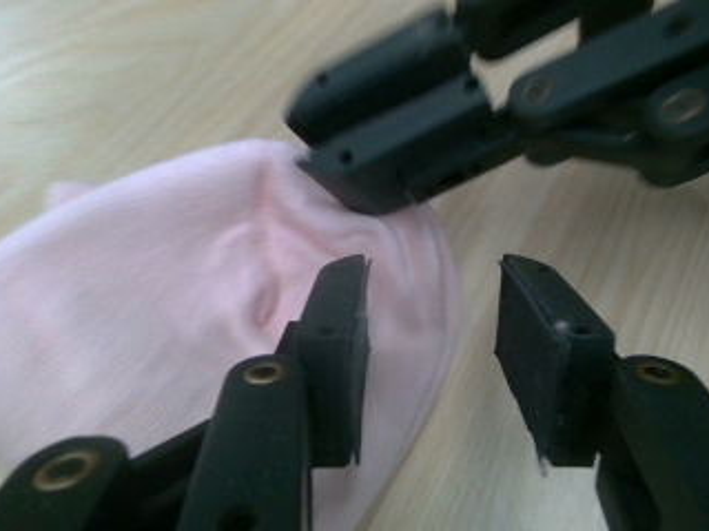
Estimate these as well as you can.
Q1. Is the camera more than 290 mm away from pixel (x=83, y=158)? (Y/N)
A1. N

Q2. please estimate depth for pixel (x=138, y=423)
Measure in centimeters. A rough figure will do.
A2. Depth: 9 cm.

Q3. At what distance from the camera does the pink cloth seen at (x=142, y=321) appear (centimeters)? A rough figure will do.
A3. I'd say 10 cm.

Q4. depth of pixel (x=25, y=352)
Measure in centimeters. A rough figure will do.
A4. I'd estimate 10 cm.

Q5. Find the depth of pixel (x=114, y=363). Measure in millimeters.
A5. The camera is 94 mm from pixel (x=114, y=363).

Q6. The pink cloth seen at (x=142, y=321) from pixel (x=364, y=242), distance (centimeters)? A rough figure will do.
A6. Around 5 cm.

